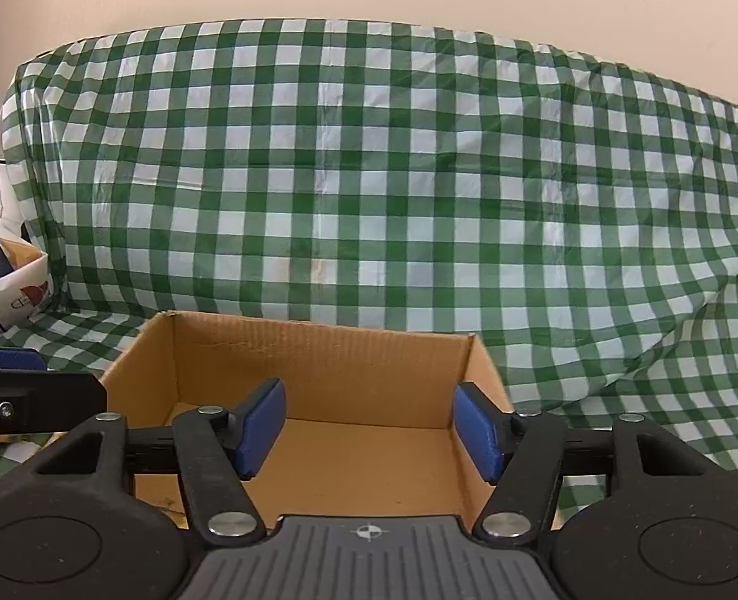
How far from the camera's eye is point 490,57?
1.901 feet

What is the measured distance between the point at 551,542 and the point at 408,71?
62.0 centimetres

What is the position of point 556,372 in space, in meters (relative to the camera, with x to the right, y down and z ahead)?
(0.222, 0.088, 0.519)

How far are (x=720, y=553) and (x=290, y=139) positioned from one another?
61.4 centimetres

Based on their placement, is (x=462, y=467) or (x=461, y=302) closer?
(x=462, y=467)

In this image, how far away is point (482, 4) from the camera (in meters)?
0.651

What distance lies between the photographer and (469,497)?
346mm

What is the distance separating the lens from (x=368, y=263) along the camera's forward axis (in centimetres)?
60.4

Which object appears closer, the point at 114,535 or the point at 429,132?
the point at 114,535

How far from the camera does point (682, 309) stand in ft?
1.736

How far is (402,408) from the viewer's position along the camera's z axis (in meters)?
0.423

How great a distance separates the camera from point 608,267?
587 millimetres

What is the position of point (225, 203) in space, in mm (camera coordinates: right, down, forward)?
(-189, -126, 585)

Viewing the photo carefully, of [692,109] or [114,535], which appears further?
[692,109]

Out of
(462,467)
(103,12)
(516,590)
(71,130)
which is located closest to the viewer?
(516,590)

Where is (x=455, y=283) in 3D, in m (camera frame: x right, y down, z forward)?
(0.113, -0.022, 0.604)

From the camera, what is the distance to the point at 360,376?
16.10 inches

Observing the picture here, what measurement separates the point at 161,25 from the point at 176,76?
0.733 ft

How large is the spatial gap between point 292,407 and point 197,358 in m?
0.099

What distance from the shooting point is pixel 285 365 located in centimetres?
40.6

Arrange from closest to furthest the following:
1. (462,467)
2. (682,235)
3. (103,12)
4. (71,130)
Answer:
(462,467)
(71,130)
(682,235)
(103,12)

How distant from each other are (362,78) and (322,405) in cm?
41.9

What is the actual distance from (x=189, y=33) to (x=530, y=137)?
0.515 meters
